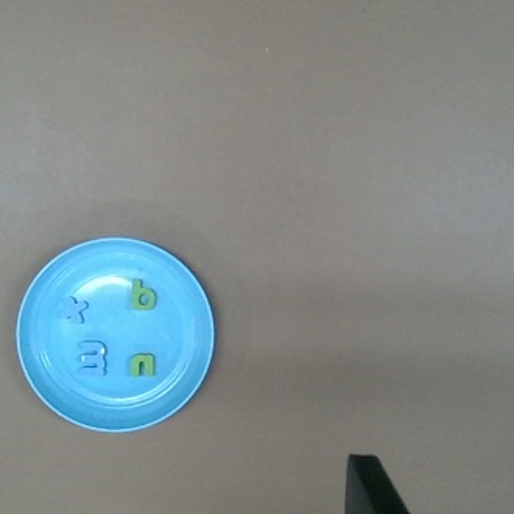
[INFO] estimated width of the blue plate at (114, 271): 20.2 centimetres
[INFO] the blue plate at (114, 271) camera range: 62.8 centimetres
